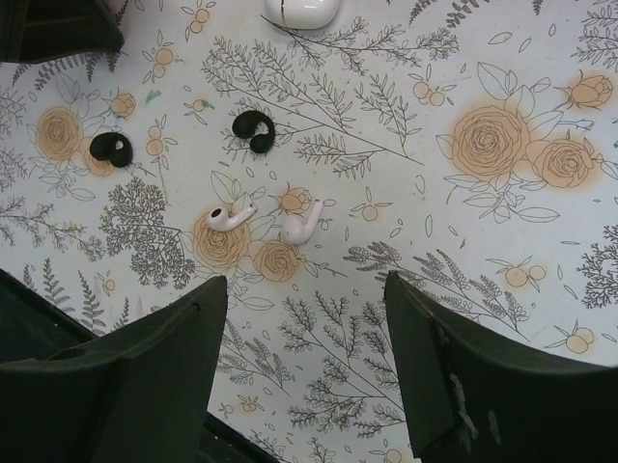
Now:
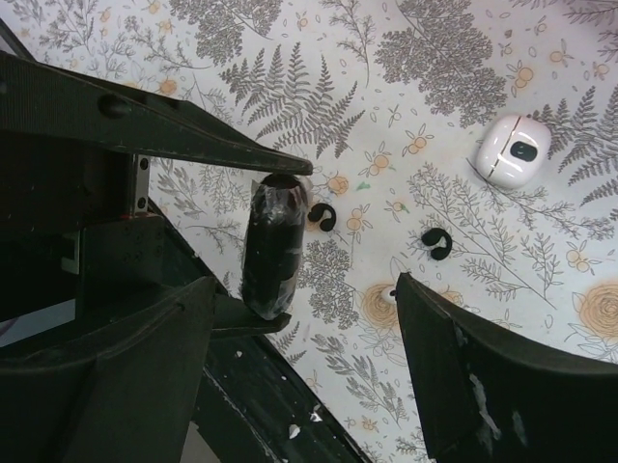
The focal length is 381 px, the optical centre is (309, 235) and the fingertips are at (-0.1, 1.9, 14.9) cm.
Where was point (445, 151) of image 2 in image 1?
[234, 15]
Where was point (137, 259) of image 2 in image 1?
out of view
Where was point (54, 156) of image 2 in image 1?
out of view
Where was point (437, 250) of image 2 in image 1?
[257, 139]
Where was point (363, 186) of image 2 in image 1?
[152, 95]
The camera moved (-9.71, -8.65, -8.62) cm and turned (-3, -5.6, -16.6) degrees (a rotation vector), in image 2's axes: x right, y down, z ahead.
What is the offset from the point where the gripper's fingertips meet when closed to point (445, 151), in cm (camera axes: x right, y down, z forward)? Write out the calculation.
In image 1: (234, 15)
Lens distortion: small
Without the rotation = (234, 15) rotated by (3, 5.6, 16.6) degrees = (340, -18)
Parallax in y = -18 − 151 = -169 px
Pixels from centre = -18 − 235 = -253 px
Depth = (focal length × move down − pixels from centre × move ahead) ÷ parallax = (381 × (-8.65) − (-253) × (-8.62)) ÷ (-169) = (-3295.65 − 2180.86) ÷ (-169) = -5476.51 ÷ (-169) = 32.4 cm
Right of the camera = (x − centre x) × depth ÷ focal length = (445 − 309) × 32.4 ÷ 381 = 11.6 cm
Down from the camera = (y − centre y) × depth ÷ focal length = (151 − 235) × 32.4 ÷ 381 = -7.1 cm
Offset = (right, down, depth) − fingertips = (11.6, -7.1, 32.4) − (-0.1, 1.9, 14.9) = (11.7, -9.0, 17.5) cm
Would closing now pinch that exact spot? no
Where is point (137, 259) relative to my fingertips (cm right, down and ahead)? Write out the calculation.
In image 1: out of view, so can't triangulate
Estimated depth ≈ 19.0 cm
Right of the camera = (x − centre x) × depth ÷ focal length = (137 − 309) × 19.0 ÷ 381 = -8.6 cm
Down from the camera = (y − centre y) × depth ÷ focal length = (259 − 235) × 19.0 ÷ 381 = 1.2 cm
Offset = (right, down, depth) − fingertips = (-8.6, 1.2, 19.0) − (-0.1, 1.9, 14.9) = (-8.5, -0.7, 4.1) cm
Would closing now pinch that exact spot? no
